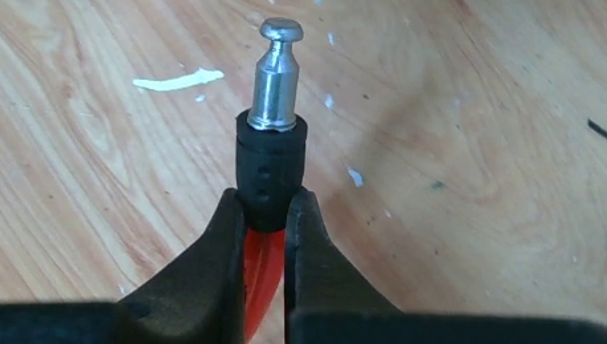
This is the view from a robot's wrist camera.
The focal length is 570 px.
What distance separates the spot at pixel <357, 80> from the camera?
7.3 in
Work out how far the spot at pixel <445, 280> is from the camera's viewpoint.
7.2 in
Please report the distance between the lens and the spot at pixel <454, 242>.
7.1 in
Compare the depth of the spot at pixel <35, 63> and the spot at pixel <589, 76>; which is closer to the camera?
the spot at pixel <589, 76>
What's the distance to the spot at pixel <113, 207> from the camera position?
8.1 in
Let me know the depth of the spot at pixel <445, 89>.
7.1 in
